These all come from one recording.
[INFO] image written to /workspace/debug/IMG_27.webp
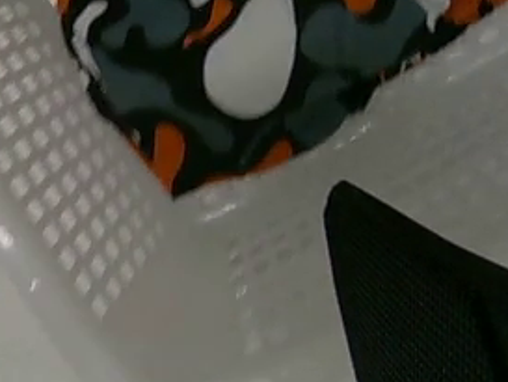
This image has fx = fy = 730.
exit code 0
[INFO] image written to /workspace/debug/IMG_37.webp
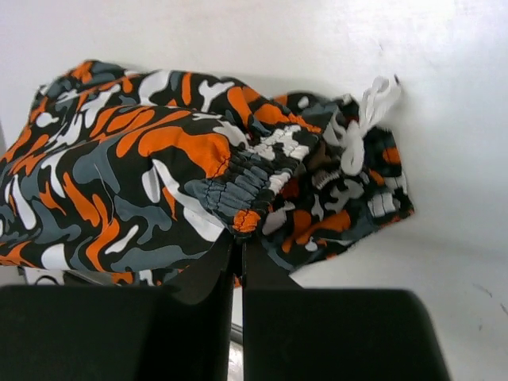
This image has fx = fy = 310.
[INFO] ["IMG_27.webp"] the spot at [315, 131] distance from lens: 0.260 m
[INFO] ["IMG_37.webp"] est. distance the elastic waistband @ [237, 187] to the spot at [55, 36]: 0.506 m
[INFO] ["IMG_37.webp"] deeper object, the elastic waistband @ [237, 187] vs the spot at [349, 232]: the spot at [349, 232]
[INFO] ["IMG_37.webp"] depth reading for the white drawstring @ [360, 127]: 0.243 m
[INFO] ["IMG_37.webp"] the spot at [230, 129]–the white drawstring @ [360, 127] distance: 0.124 m
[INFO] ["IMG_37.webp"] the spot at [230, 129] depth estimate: 0.167 m
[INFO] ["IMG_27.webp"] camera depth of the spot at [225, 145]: 0.266 m
